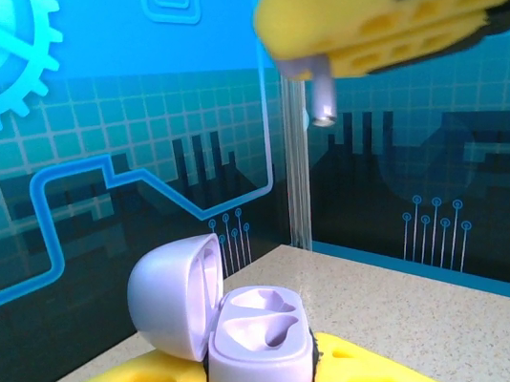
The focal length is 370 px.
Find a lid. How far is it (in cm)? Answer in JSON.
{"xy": [175, 293], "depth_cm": 6.5}
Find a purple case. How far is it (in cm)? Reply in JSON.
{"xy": [263, 372], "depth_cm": 6.2}
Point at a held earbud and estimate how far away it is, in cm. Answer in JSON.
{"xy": [318, 92], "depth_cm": 10.5}
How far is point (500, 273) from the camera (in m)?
0.670
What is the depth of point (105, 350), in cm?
58.3
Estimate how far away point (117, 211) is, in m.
0.570
